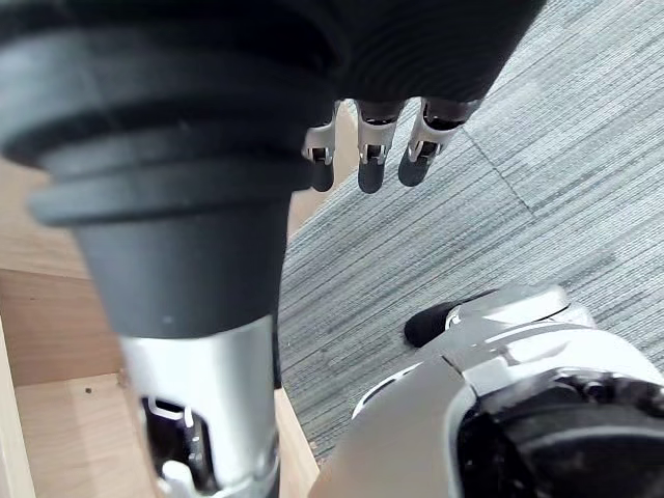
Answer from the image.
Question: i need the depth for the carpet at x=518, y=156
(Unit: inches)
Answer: About 22.8in.

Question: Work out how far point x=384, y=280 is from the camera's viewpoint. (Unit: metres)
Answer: About 0.638m.

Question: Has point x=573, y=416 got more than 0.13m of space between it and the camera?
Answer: No.

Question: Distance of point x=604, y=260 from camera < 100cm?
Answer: Yes.

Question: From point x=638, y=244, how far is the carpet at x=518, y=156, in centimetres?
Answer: About 24.0cm.

